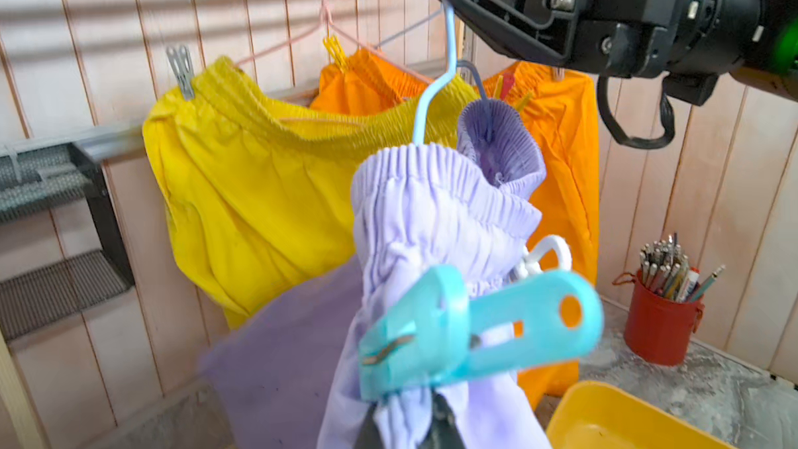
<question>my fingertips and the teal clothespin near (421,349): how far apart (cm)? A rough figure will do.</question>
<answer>2 cm</answer>
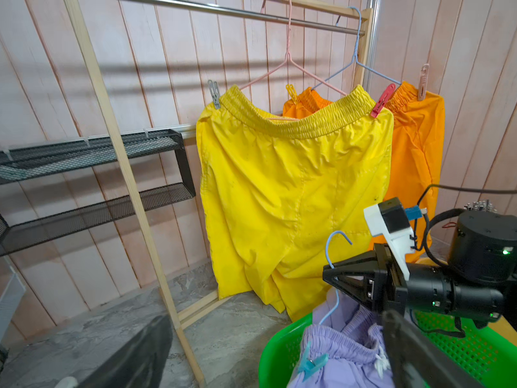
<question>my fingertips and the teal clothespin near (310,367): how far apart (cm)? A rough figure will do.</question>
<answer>23 cm</answer>
